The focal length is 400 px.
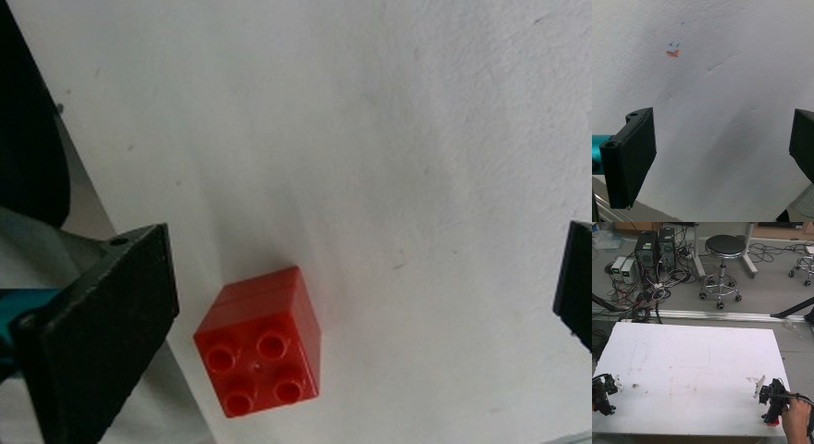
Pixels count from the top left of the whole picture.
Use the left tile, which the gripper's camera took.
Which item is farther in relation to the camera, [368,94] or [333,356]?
[333,356]

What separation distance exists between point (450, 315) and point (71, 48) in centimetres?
16.8

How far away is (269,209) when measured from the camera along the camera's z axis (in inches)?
5.88

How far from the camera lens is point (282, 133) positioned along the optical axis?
14.2 cm

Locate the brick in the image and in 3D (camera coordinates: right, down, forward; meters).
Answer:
[261,356], at (-0.010, 0.039, 0.118)

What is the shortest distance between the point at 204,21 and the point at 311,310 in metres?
0.109

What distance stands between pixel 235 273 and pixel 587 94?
143mm

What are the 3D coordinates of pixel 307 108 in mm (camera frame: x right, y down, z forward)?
(4, -40, 140)

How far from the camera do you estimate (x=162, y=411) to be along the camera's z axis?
264mm

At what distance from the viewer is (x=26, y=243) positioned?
272mm

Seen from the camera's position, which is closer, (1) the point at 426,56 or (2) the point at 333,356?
(1) the point at 426,56

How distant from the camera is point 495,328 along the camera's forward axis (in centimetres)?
15.8

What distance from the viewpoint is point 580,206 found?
145 millimetres

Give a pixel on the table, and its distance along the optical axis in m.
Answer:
(392, 119), 0.140 m

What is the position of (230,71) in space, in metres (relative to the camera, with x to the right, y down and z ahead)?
(-0.022, -0.051, 0.138)

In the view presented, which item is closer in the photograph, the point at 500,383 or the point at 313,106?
the point at 313,106

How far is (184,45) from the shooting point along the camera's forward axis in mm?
137

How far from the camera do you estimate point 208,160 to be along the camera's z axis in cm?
14.6

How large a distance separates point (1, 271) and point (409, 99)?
0.254 metres
